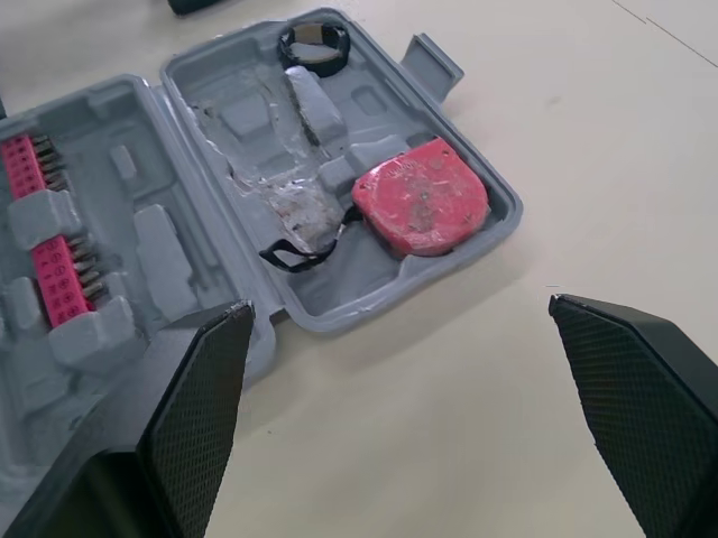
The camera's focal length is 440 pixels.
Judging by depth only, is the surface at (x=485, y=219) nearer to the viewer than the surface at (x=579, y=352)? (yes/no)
no
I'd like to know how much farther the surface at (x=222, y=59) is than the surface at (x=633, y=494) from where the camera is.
203 mm
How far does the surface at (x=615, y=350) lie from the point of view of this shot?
78 mm
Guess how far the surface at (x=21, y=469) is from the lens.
170 mm
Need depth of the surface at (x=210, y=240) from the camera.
213 mm
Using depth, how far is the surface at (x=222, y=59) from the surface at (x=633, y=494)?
296 mm
